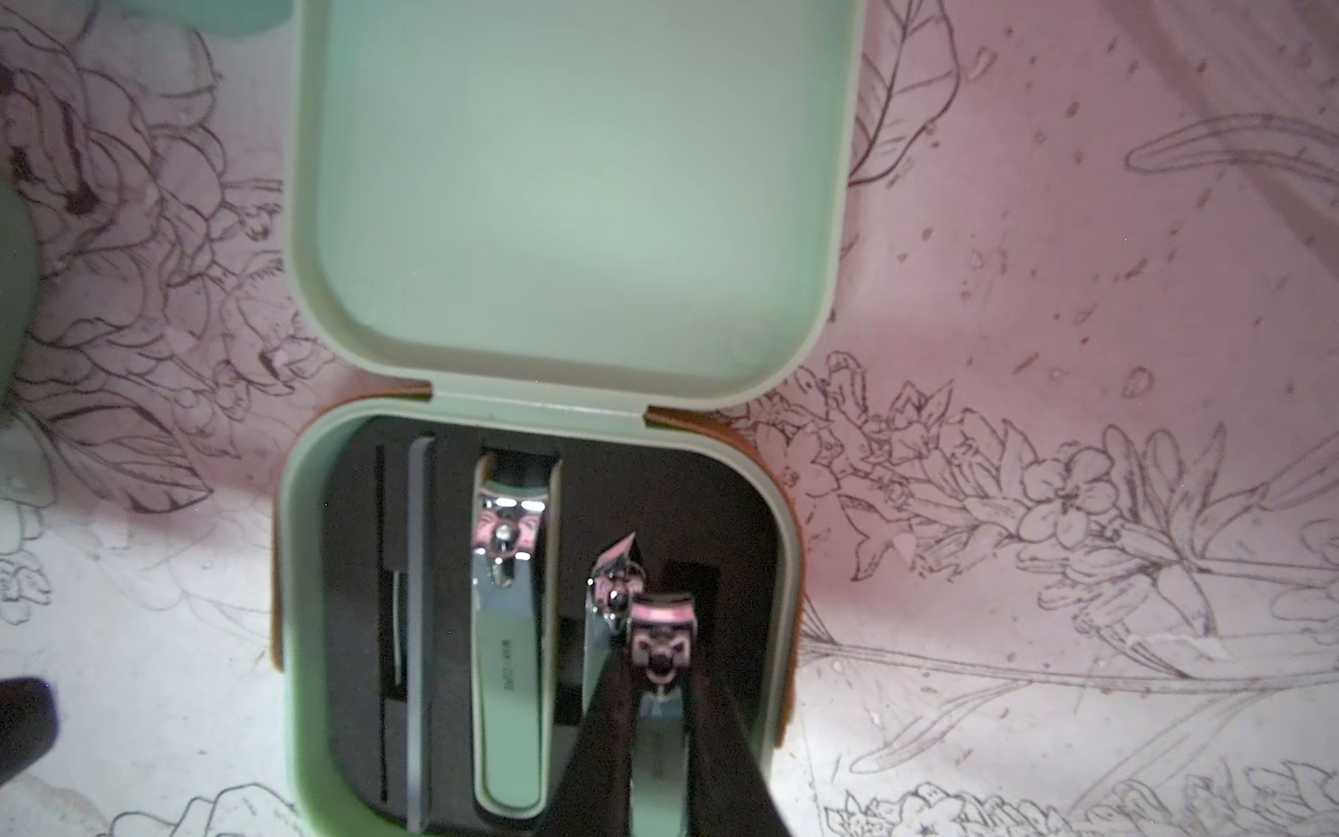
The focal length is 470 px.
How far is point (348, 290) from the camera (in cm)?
10.2
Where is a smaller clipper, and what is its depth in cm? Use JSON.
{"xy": [616, 582], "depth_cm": 9.7}
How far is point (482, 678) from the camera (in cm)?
10.6
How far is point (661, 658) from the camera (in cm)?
8.5
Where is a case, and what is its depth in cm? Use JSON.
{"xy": [569, 176], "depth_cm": 9.8}
